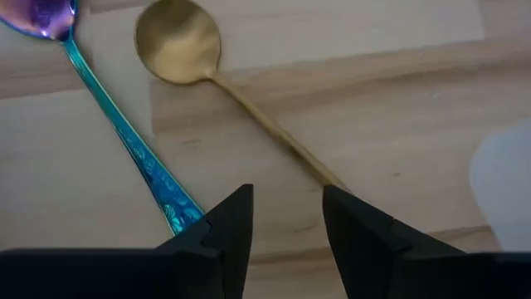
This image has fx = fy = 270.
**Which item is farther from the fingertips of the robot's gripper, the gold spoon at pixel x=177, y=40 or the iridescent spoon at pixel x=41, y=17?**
iridescent spoon

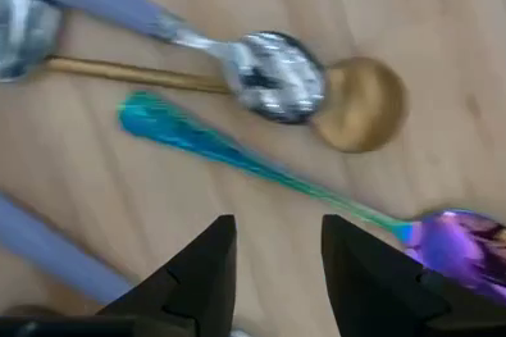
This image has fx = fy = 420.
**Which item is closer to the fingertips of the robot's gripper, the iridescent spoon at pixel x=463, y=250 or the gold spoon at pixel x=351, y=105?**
gold spoon

